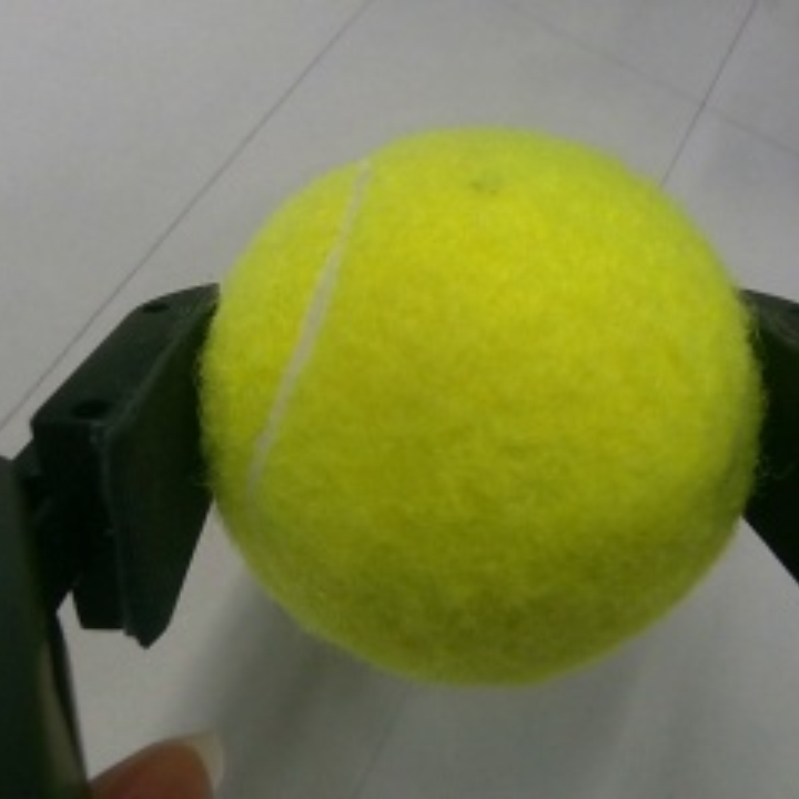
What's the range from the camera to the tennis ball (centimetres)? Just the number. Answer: 7
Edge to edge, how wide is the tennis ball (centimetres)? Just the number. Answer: 7
